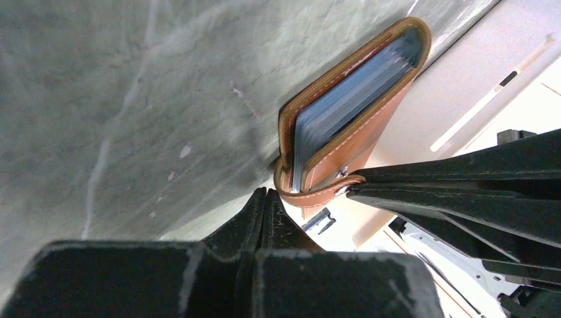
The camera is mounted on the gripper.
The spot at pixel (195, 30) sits 5.4 cm from the camera.
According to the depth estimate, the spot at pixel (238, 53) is 6.7 cm from the camera.
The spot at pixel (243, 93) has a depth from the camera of 8.0 cm.
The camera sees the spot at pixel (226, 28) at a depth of 5.9 cm.
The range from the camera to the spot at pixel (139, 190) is 8.0 cm.
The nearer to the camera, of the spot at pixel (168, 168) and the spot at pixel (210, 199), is the spot at pixel (168, 168).
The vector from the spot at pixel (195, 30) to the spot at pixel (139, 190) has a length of 4.8 cm.
